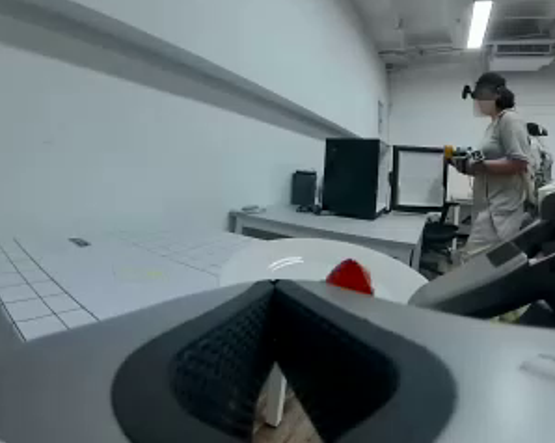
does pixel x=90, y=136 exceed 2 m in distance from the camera No
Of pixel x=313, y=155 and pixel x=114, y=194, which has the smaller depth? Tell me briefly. Of pixel x=313, y=155 and pixel x=114, y=194, the shallower in depth is pixel x=114, y=194.
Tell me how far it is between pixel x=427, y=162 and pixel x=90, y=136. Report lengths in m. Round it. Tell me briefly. Straight-line distance, pixel x=427, y=162 to pixel x=90, y=136: 1.9 m.
